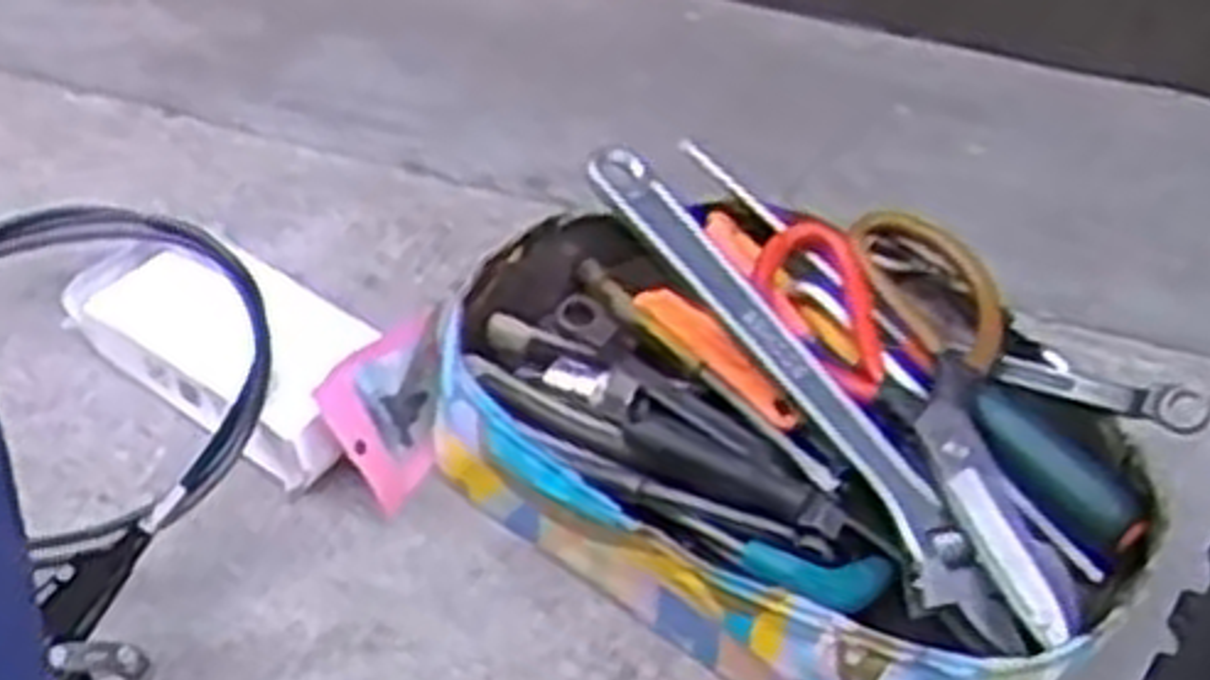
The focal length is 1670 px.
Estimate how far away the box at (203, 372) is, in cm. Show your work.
Opposite edges: (82, 270), (339, 458)
Actual span ≈ 15.2 cm
Span in pixels = √((339 − 82)² + (458 − 270)²) = 318 px
Depth = focal length × actual span / span in pixels = 1670 × 15.2 / 318 = 79.8 cm
